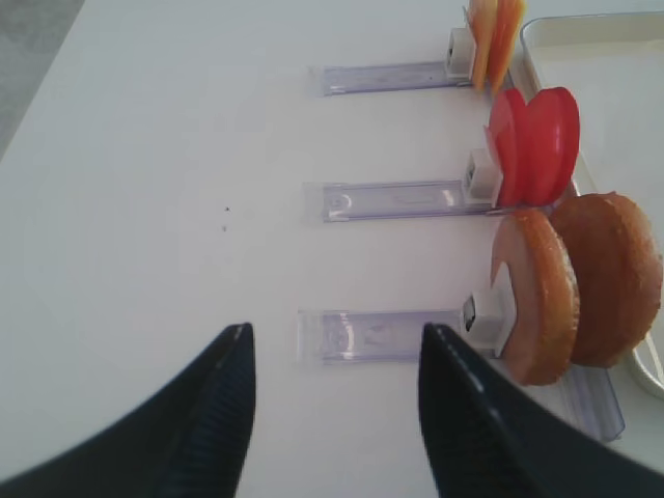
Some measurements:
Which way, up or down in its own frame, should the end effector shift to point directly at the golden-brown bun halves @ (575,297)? down
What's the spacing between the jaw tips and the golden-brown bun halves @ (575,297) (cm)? 16.1
